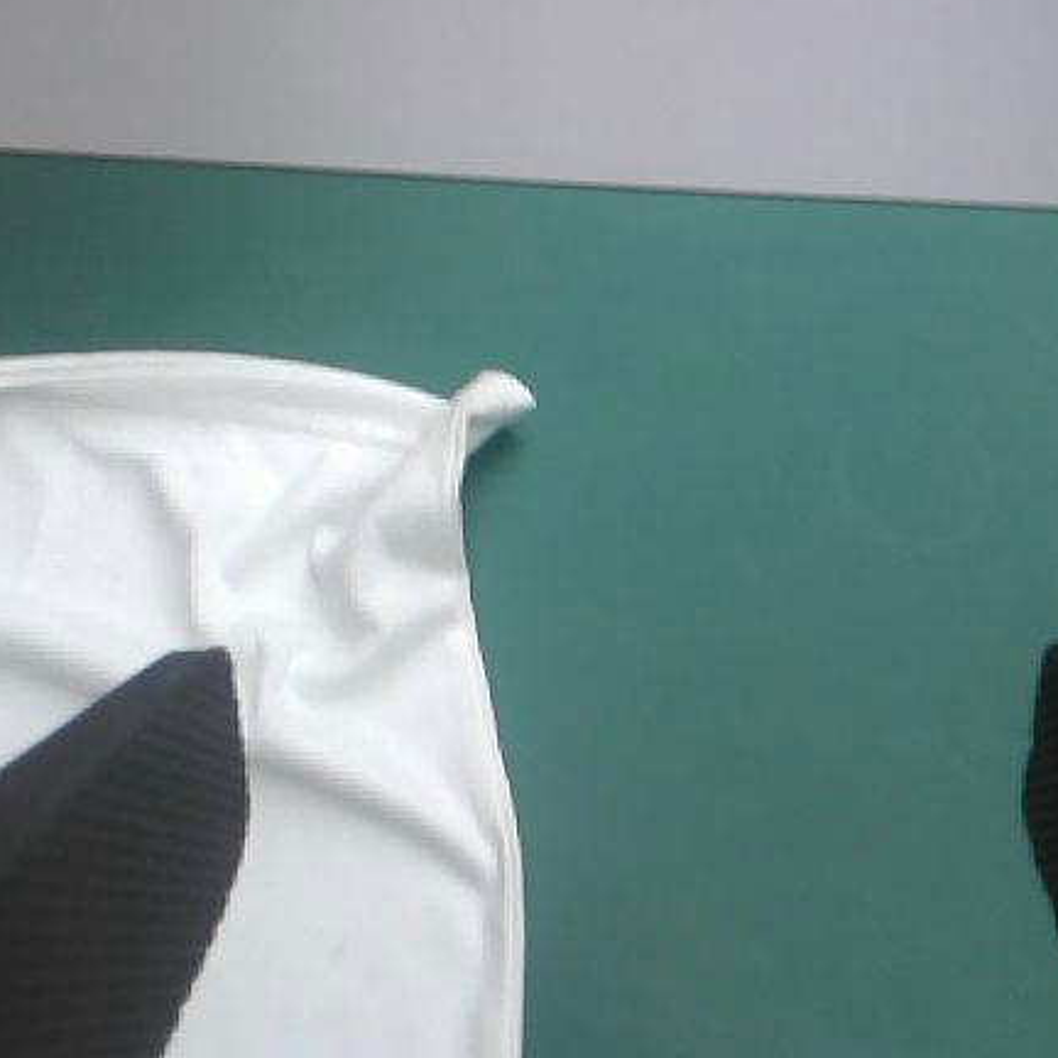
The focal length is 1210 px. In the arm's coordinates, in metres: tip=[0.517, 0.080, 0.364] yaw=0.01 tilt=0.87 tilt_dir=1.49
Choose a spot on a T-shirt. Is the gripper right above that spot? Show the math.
T-shirt: at (131, 593)
Where the gripper would land: (499, 960)
Error right in the image ~ -0.126 m
Error up in the image ~ 0.102 m
Image right, in the arm's axes = (cos(yaw), sin(yaw)) = (cos(0.01), sin(0.01)) = (1.000, 0.010)
Image up, in the arm's axes = (-sin(yaw), cos(yaw)) = (-0.010, 1.000)
Move = error right * image right + error up * image up = -0.126 * (1.000, 0.010) + 0.102 * (-0.010, 1.000) = (-0.127, 0.101) m
Target = tip + move = (0.517, 0.080) + (-0.127, 0.101) = (0.390, 0.181) m
Distance to move = sqrt((-0.127)**2 + 0.101**2) = 0.162 m
Lined up (within 0.02 m)? 0.162 >= 0.02, so no
